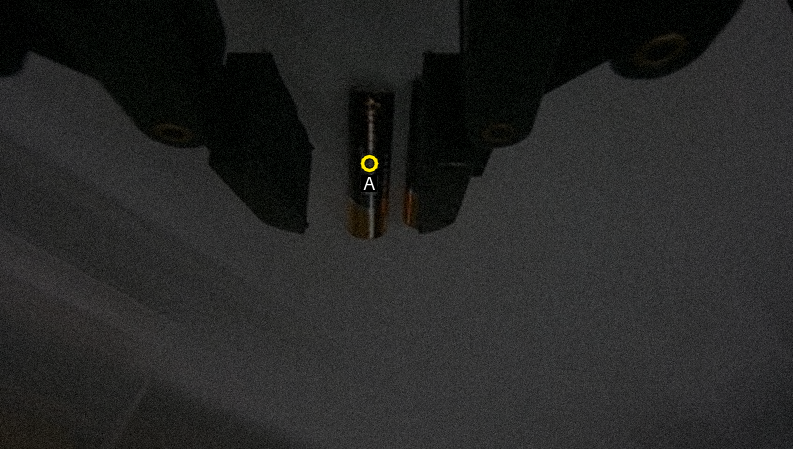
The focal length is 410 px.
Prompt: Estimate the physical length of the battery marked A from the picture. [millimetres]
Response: 50 mm

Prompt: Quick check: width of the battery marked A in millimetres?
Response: 13 mm

